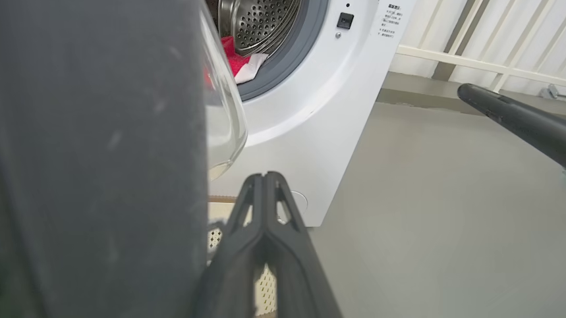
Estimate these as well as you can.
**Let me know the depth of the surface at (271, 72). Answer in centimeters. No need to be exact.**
approximately 48 cm

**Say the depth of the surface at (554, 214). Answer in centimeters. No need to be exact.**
approximately 97 cm

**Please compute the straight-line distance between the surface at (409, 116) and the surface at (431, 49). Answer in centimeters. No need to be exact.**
approximately 29 cm

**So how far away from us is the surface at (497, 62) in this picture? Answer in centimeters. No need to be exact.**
approximately 128 cm

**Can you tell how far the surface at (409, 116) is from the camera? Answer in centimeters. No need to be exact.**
approximately 127 cm

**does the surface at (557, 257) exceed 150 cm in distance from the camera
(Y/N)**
N

